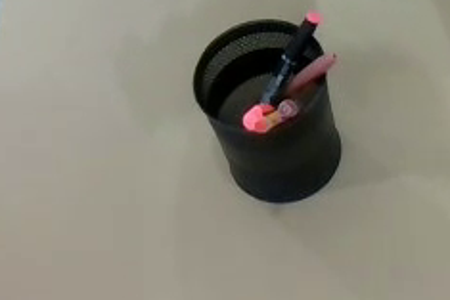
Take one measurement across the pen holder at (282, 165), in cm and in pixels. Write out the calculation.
Actual size ≈ 12.5 cm
Edges: (231, 29), (309, 195)
Apparent size = √((309 − 231)² + (195 − 29)²) = 183 px
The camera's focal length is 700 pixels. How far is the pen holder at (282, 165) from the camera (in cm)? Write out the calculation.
Distance = focal length × actual size / apparent size = 700 × 12.5 / 183 = 47.8 cm
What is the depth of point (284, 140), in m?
0.410
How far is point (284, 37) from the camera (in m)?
0.441
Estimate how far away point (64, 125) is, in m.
0.543
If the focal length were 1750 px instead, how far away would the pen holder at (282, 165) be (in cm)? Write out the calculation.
Distance = focal length × actual size / apparent size = 1750 × 12.5 / 183 = 119.5 cm
